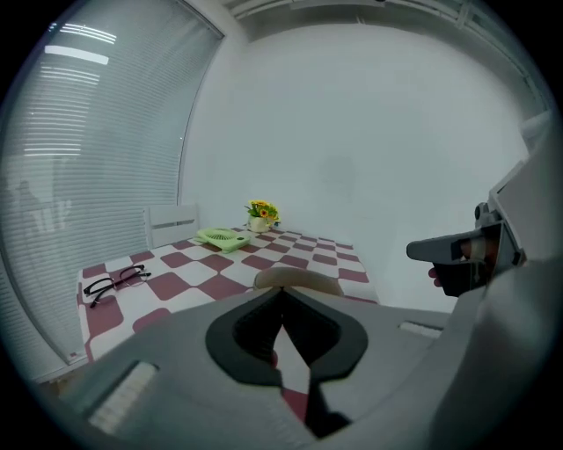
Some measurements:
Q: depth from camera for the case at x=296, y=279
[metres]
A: 0.213
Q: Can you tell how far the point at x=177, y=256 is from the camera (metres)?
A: 0.303
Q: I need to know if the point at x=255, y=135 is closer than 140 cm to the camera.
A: yes
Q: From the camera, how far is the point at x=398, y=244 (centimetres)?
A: 53.6
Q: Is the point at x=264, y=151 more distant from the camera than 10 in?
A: yes
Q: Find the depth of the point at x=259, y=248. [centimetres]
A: 45.3
